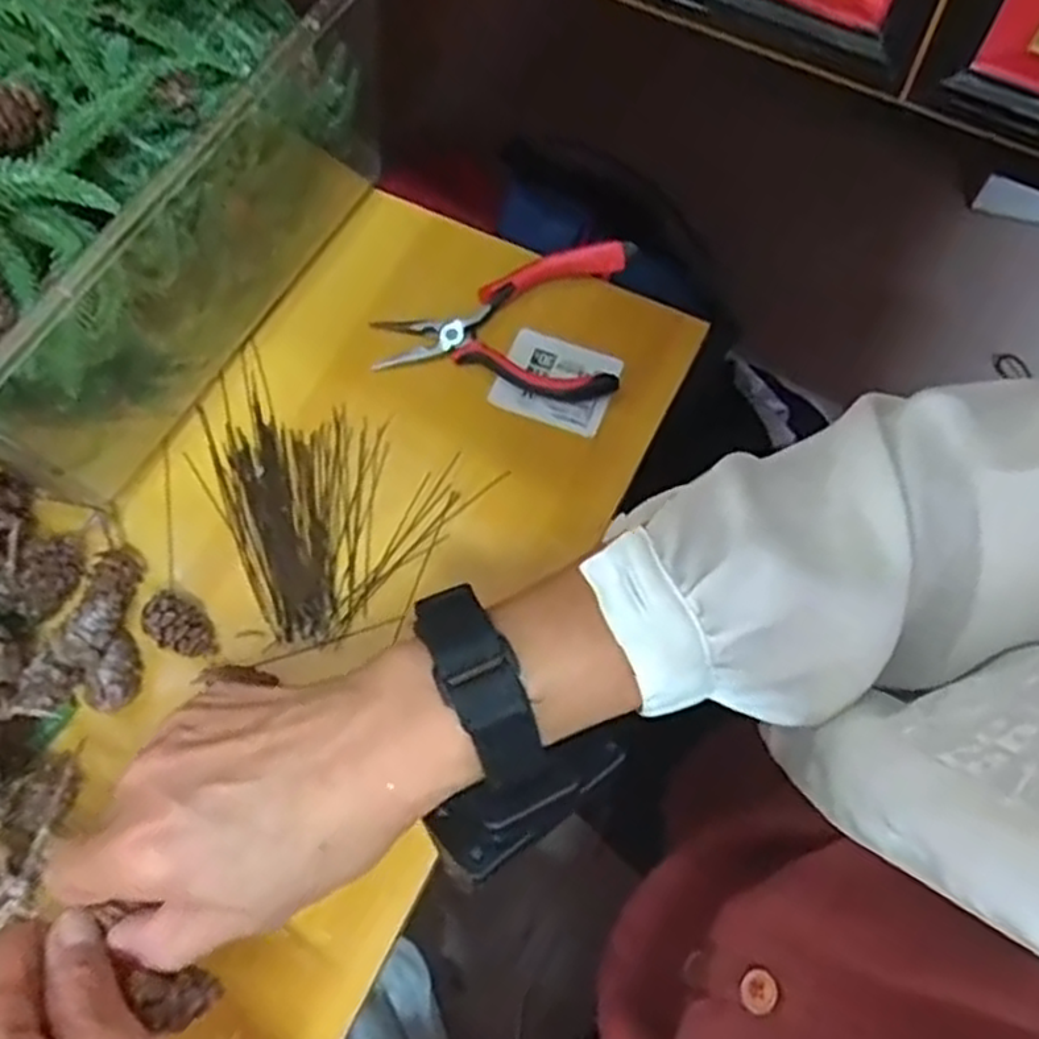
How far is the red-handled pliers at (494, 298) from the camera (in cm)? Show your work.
Edges: (376, 363), (616, 390)
Physical span across the view: about 12.6 cm
Span in the image = sqrt((616 - 376)^2 + (390 - 363)^2) = 242 px
Focal length: about 890 px
Distance from the camera = focal length * physical span / span in the image = 890 * 12.6 / 242 = 46.3 cm
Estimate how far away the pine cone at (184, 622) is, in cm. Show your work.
Edges: (140, 623), (213, 623)
Physical span across the view: about 3.3 cm
Span in the image = 213 - 140 = 73 px
Distance from the camera = focal length * physical span / span in the image = 890 * 3.3 / 73 = 40.2 cm
